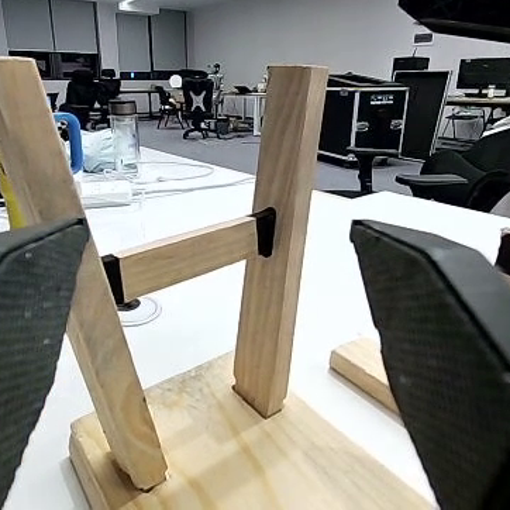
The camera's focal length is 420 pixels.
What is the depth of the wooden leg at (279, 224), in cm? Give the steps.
Real size ≈ 21.4 cm
Edges: (257, 411), (299, 67)
Apparent size = √((299 - 257)² + (411 - 67)²) = 347 px
Distance = focal length × real size / apparent size = 420 × 21.4 / 347 = 25.9 cm
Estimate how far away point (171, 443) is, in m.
0.247
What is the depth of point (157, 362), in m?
0.350
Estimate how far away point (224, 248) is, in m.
0.244
